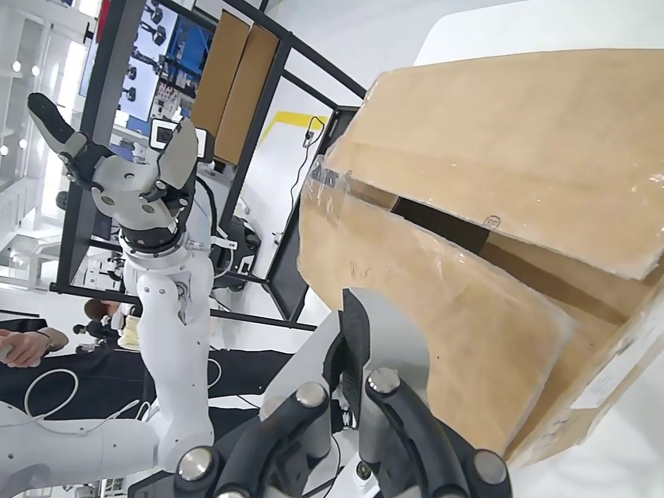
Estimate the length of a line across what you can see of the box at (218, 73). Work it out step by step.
Physical size ~ 6.6 cm
Endpoints: (204, 68), (233, 78)
Apparent size = sqrt((233 - 204)**2 + (78 - 68)**2) = 31 px
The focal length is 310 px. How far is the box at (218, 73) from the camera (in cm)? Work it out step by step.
Depth = focal length * physical size / apparent size = 310 * 6.6 / 31 = 66.0 cm
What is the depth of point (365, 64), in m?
1.532
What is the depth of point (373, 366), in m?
0.088
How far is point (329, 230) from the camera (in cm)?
33.2
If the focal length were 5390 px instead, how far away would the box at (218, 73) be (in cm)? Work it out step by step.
Depth = focal length * physical size / apparent size = 5390 * 6.6 / 31 = 1147.5 cm
